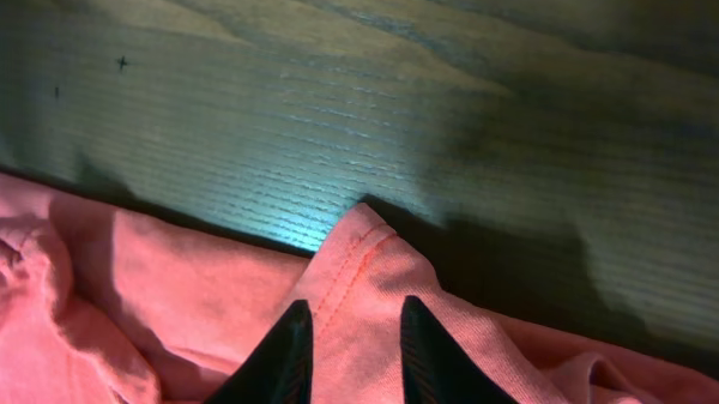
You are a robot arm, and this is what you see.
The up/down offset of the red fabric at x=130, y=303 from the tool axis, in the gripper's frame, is 4.1 cm down.
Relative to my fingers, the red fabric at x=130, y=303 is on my left.
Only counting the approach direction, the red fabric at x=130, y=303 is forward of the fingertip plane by 5.5 cm.
